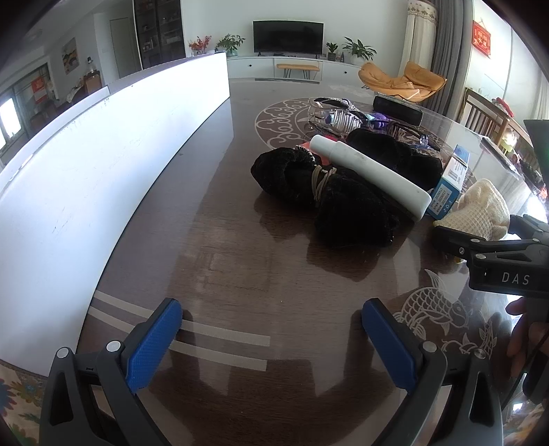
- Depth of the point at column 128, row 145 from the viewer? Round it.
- About 14 centimetres
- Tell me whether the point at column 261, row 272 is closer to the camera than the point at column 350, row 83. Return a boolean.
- True
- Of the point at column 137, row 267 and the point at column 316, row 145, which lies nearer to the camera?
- The point at column 137, row 267
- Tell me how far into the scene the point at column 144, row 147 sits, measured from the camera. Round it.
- About 16 centimetres
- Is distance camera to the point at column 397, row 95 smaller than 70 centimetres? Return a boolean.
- False
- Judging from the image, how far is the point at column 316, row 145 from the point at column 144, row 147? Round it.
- About 15 centimetres
